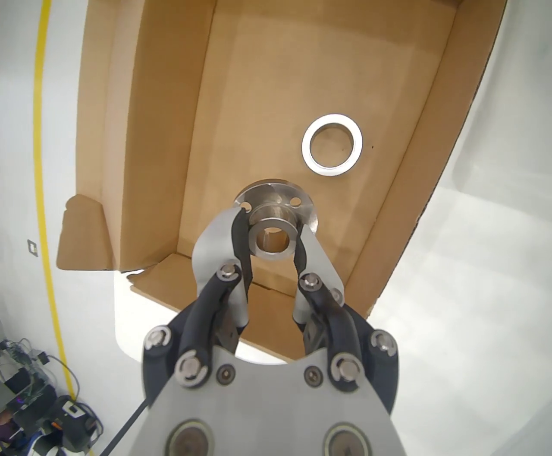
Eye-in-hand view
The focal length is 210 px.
From the cardboard box located at column 200, row 100, how far is the silver metal flanged bushing located at column 328, row 121 (cm)? Leave out the unit.

13

What gripper opening do I need for the silver metal flanged bushing located at column 328, row 121 (cm)? Leave out the unit.

5

I need to know which is nearer the camera, the silver metal flanged bushing located at column 328, row 121 or the cardboard box.

silver metal flanged bushing

